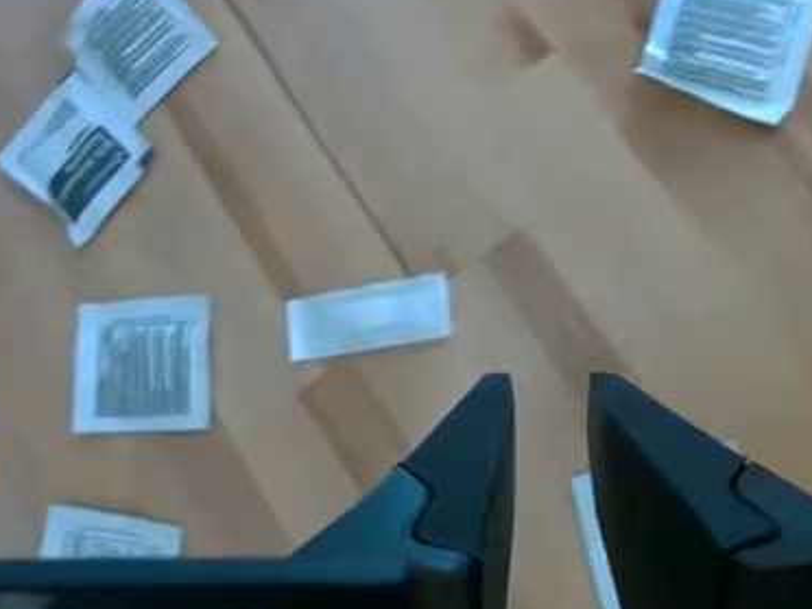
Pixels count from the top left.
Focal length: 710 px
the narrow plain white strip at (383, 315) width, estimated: 2.2 centimetres
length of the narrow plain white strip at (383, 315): 6.0 centimetres
